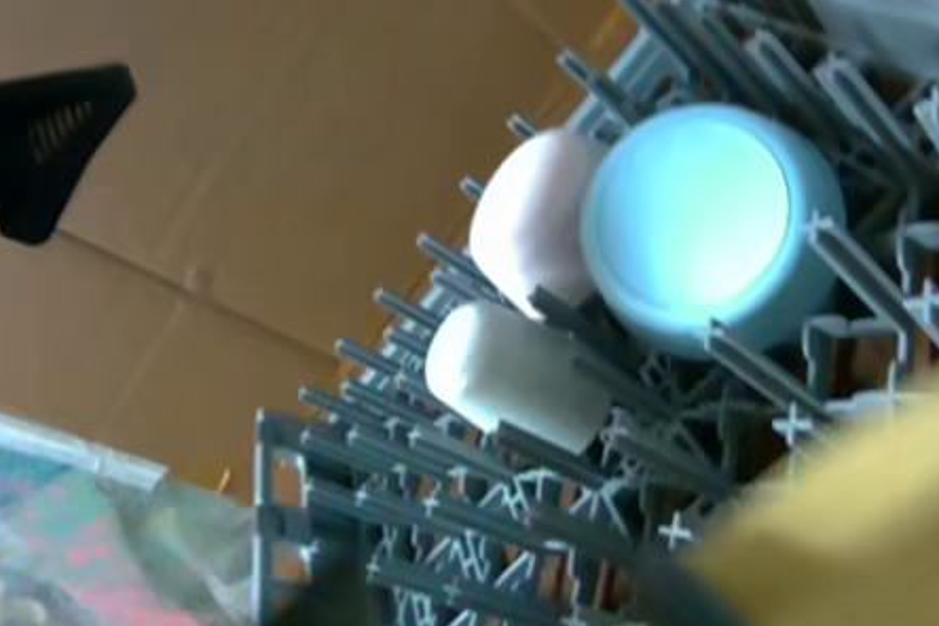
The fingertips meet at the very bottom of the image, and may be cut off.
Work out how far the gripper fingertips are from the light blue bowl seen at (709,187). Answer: Approx. 0.232 meters.
